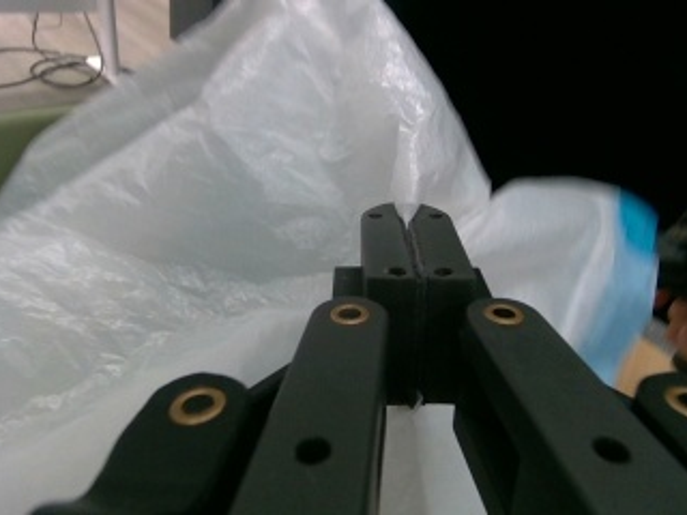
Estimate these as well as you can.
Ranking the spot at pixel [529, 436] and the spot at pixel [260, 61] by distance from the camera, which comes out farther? the spot at pixel [260, 61]
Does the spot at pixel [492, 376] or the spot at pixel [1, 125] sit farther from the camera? the spot at pixel [1, 125]
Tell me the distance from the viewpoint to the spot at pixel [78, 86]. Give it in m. 1.792 metres
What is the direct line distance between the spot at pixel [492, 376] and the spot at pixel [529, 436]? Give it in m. 0.011 metres
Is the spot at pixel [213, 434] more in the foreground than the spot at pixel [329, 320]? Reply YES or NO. YES
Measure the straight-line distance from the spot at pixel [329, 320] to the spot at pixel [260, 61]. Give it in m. 0.120 metres
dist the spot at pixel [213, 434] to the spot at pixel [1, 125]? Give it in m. 0.171 metres
